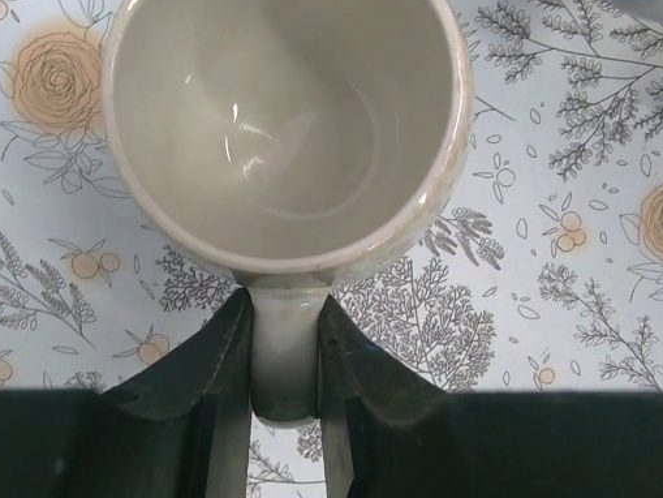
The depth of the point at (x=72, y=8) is 19.9cm.
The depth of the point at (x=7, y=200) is 20.5cm.
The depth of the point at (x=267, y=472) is 23.4cm.
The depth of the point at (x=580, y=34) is 22.7cm.
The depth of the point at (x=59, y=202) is 20.8cm.
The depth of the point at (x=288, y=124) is 15.2cm.
